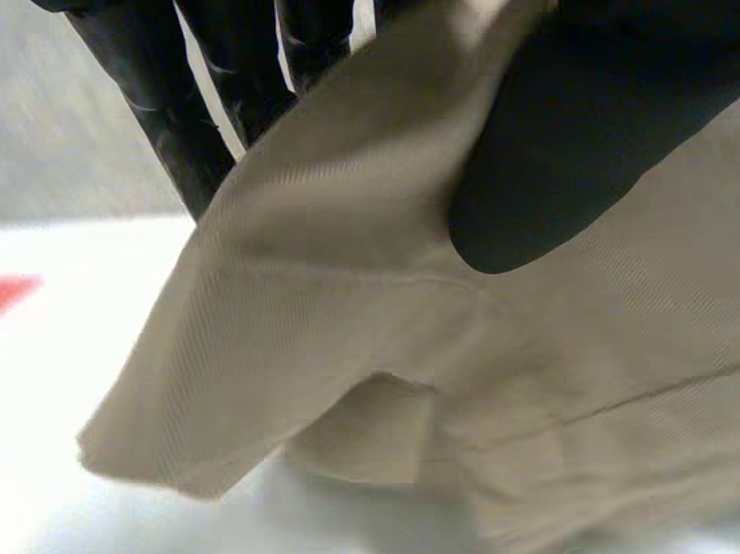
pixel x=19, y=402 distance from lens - 274 millimetres.
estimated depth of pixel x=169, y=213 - 660 millimetres.
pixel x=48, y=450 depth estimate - 241 millimetres.
